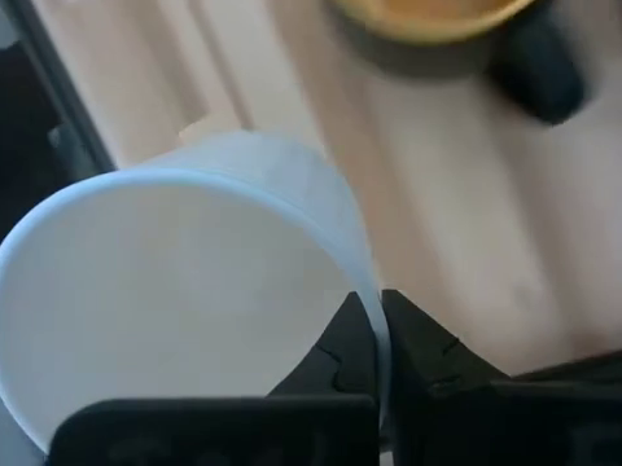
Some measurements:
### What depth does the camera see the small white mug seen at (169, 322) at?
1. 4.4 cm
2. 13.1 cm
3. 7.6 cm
2

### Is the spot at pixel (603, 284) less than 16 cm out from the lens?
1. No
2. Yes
1

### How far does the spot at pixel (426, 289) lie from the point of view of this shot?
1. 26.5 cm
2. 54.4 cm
1

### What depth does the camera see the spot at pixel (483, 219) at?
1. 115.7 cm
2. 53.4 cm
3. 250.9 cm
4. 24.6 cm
4

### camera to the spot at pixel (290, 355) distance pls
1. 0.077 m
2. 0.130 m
2

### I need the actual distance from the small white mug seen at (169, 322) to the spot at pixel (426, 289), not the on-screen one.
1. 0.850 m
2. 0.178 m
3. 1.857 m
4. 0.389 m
2

